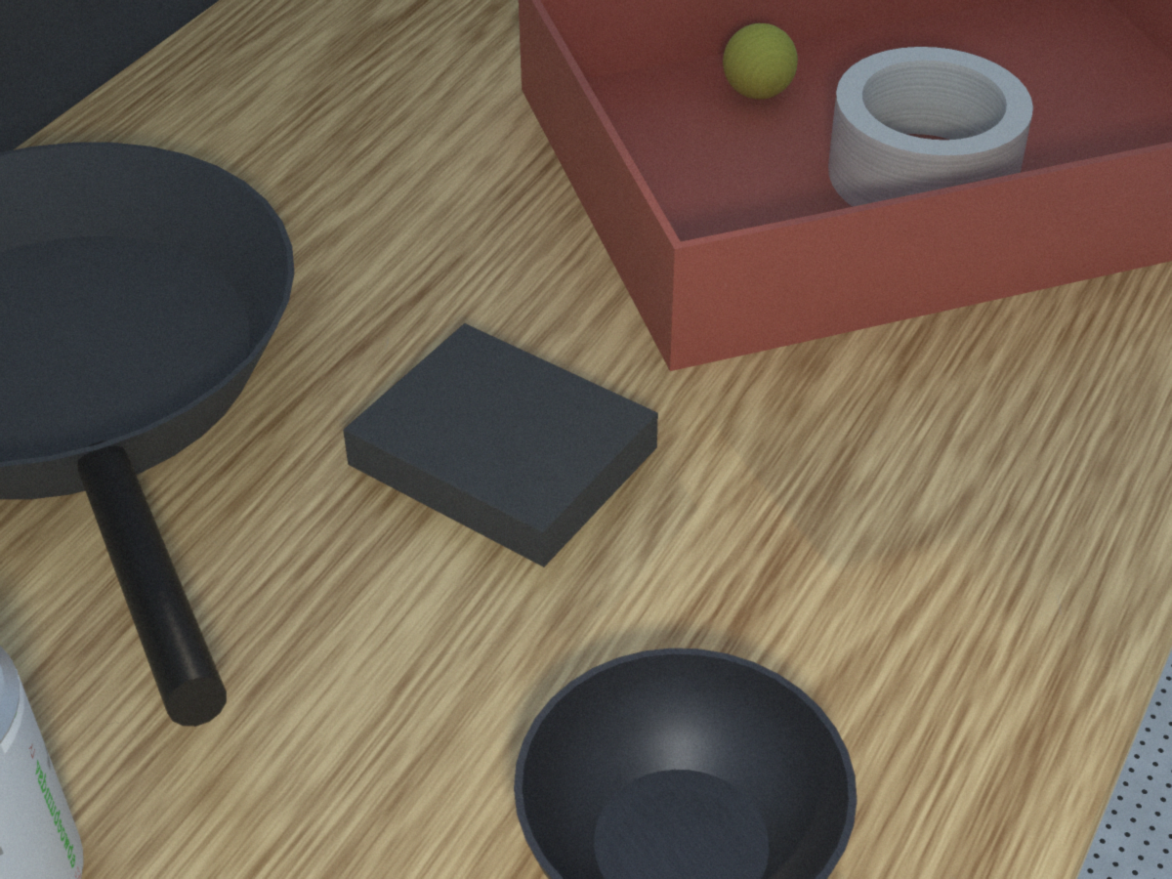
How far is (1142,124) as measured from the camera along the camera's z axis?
0.985 m

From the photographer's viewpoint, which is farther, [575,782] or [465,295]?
[465,295]

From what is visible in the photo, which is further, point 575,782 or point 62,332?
point 62,332

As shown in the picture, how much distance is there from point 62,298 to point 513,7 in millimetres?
363

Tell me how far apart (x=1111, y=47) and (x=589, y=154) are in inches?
14.06

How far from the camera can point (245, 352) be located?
0.848m

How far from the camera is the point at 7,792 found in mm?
571

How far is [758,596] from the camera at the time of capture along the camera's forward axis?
2.425ft

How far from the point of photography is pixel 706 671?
2.179ft

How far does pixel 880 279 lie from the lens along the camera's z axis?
2.768 ft

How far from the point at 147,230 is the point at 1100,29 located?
1.907 ft

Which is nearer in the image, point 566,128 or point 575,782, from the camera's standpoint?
point 575,782

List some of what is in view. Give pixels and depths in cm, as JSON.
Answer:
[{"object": "ball", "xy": [760, 61], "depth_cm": 97.4}]

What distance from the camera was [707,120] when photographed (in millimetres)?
990

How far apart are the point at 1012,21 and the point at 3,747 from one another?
76.4 centimetres

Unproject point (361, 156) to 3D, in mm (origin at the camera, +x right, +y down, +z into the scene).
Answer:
(-126, -159, 972)

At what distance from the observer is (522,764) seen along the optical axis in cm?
62.6

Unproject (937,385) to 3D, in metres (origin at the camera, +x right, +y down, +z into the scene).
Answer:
(0.169, -0.026, 0.833)
